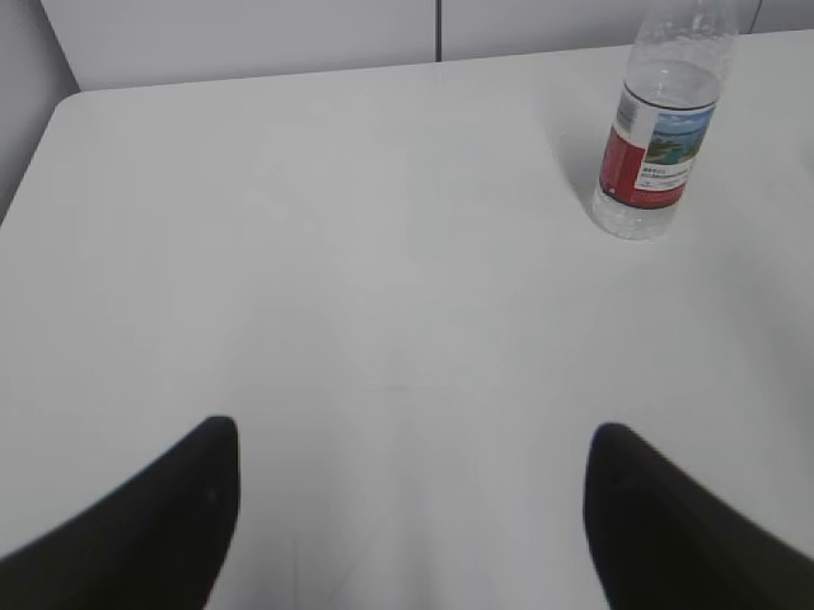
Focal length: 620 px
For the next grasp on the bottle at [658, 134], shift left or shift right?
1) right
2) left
1
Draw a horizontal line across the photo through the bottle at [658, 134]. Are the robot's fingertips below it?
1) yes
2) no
1
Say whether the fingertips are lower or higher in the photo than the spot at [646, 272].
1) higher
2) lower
2
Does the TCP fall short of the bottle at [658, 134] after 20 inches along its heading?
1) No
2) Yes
1
